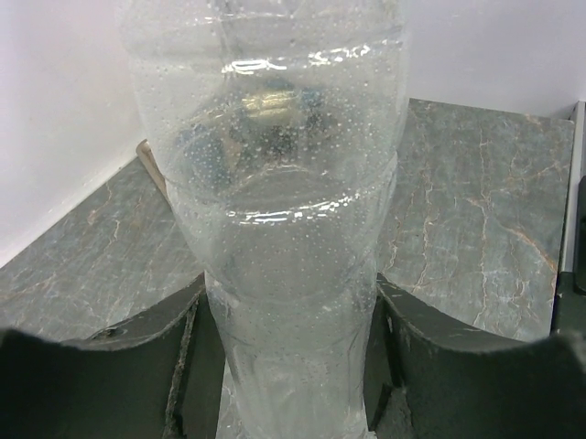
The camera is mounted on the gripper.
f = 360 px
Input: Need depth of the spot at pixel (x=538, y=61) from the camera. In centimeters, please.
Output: Maybe 59.7 centimeters.
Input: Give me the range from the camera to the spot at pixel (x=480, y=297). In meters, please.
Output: 0.404 meters from the camera.
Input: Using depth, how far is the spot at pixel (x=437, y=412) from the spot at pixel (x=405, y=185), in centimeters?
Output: It's about 50.5 centimeters.
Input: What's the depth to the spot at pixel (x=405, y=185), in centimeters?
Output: Depth: 54.1 centimeters.
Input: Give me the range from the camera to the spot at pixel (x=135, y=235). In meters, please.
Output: Maybe 0.548 meters.
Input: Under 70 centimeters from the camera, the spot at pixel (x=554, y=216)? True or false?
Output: True
